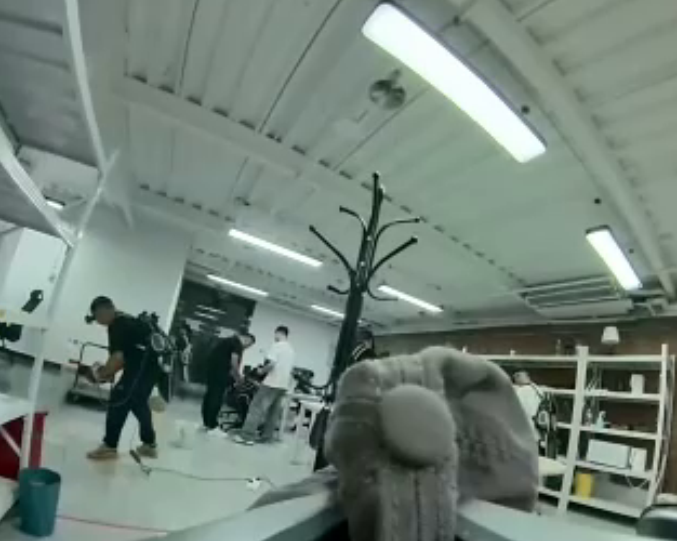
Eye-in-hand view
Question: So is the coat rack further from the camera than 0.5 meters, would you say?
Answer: yep

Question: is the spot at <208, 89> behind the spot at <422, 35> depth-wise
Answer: yep

